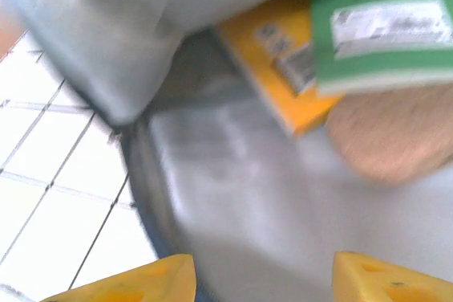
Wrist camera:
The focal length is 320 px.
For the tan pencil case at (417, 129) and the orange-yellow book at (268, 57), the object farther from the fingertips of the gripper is the orange-yellow book.
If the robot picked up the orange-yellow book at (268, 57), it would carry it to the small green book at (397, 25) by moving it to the right in the frame.
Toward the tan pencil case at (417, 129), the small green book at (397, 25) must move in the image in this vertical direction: down.
